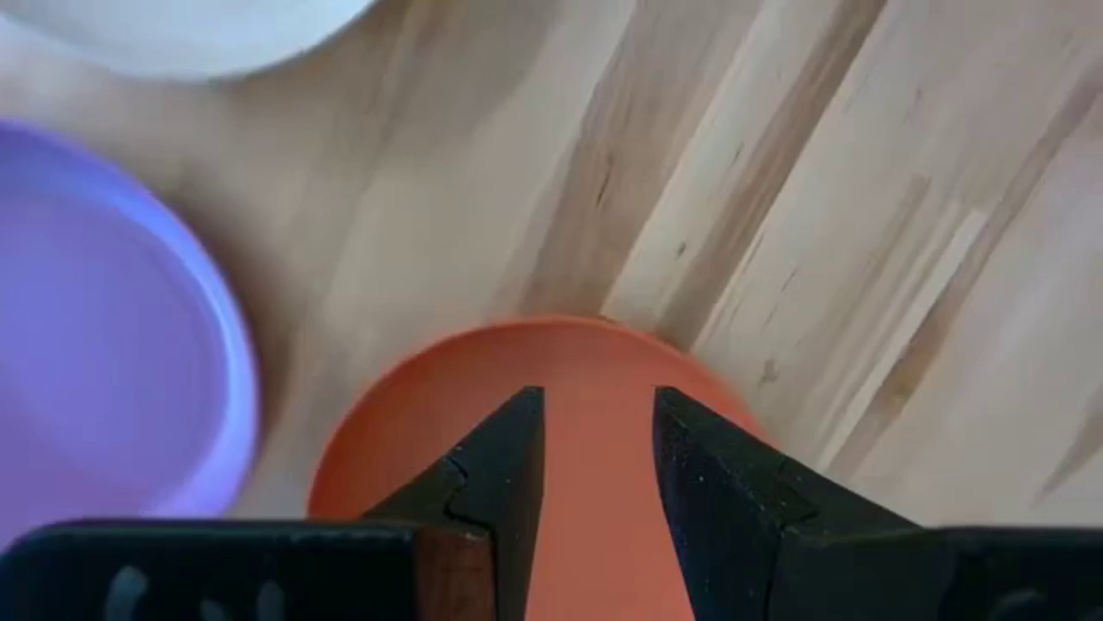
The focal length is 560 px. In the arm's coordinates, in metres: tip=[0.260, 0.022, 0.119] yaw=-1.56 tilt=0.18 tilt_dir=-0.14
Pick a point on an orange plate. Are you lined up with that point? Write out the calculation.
Orange plate: at (607, 577)
Going straight down, the gripper lands at: (575, 317)
Error right in the image ≈ 0.018 m
Error up in the image ≈ -0.130 m
Image right, in the arm's axes = (cos(yaw), sin(yaw)) = (cos(-1.56), sin(-1.56)) = (0.011, -1.000)
Image up, in the arm's axes = (-sin(yaw), cos(yaw)) = (1.000, 0.011)
Move = error right × image right + error up × image up = 0.018 × (0.011, -1.000) + (-0.130) × (1.000, 0.011) = (-0.130, -0.019) m
New position = tip + move = (0.260, 0.022) + (-0.130, -0.019) = (0.130, 0.003) m
Length of the move = √((-0.130)² + (-0.019)²) = 0.131 m
Lined up (within 0.02 m)? 0.131 ≥ 0.02, so no
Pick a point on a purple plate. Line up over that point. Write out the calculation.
Purple plate: at (128, 370)
Going straight down, the gripper lands at: (575, 317)
Error right in the image ≈ -0.188 m
Error up in the image ≈ -0.024 m
Image right, in the arm's axes = (cos(yaw), sin(yaw)) = (cos(-1.56), sin(-1.56)) = (0.011, -1.000)
Image up, in the arm's axes = (-sin(yaw), cos(yaw)) = (1.000, 0.011)
Move = error right × image right + error up × image up = -0.188 × (0.011, -1.000) + (-0.024) × (1.000, 0.011) = (-0.026, 0.188) m
New position = tip + move = (0.260, 0.022) + (-0.026, 0.188) = (0.234, 0.210) m
Length of the move = √((-0.026)² + 0.188²) = 0.190 m
Lined up before the move (within 0.02 m)? 0.190 ≥ 0.02, so no
